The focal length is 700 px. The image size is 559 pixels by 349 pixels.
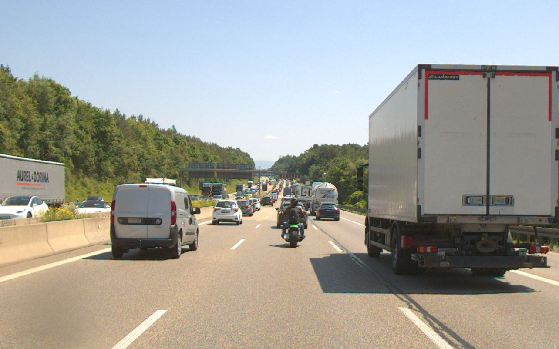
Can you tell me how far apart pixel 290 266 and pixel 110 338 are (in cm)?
928

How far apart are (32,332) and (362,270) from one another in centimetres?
912

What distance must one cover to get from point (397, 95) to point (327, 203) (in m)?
42.9

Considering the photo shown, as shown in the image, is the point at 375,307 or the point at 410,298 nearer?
the point at 375,307

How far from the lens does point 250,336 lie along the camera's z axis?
800 centimetres

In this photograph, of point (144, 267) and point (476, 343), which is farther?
point (144, 267)

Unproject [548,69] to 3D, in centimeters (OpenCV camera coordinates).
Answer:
(473, -175, 1224)

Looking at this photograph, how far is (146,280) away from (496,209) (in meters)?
6.64

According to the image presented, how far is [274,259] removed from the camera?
1872 cm

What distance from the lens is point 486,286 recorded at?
13018mm

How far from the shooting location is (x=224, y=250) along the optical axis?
21.7 metres

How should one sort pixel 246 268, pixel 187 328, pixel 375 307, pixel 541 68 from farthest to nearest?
pixel 246 268 → pixel 541 68 → pixel 375 307 → pixel 187 328

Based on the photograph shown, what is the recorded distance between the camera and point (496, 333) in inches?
326

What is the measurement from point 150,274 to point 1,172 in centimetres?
3205

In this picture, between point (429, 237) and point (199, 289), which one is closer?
point (199, 289)

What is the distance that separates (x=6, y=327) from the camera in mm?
8463

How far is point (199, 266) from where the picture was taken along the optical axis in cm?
1635

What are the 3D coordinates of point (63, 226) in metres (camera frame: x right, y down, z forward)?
(-6.15, 1.44, 20.28)

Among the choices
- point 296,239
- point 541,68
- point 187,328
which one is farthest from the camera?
point 296,239

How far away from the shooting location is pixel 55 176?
5310 centimetres

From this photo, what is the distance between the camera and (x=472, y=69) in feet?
40.1

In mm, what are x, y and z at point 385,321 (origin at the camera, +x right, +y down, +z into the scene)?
(1386, 1829, 9085)

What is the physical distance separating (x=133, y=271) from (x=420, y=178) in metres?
6.48
